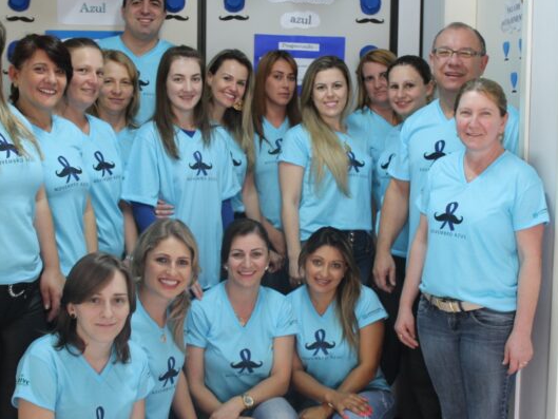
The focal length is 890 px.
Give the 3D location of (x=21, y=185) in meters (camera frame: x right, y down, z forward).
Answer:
(-0.68, -0.06, 2.35)

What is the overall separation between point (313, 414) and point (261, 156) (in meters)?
1.00

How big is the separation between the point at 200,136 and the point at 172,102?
156 mm

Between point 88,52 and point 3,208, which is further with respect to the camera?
point 88,52

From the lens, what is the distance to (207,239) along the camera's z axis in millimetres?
3114

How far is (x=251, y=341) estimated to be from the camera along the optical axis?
2.94m

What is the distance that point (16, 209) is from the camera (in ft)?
7.67

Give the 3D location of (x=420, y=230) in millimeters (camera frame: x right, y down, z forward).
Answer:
(434, 65, 2726)

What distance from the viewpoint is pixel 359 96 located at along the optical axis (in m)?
3.63

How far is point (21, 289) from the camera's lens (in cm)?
238

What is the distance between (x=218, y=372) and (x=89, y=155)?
32.7 inches

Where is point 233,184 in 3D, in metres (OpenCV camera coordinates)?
(-0.17, -0.09, 3.24)

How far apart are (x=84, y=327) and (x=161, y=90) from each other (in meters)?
1.11

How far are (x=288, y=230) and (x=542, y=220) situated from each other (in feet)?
3.49

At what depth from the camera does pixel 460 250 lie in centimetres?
247

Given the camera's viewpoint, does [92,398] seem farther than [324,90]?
No

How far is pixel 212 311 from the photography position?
2.94 meters

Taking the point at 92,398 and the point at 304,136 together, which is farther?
the point at 304,136

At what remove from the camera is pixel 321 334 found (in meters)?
3.05

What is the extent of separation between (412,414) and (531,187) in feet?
3.88

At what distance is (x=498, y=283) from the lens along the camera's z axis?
8.04 feet
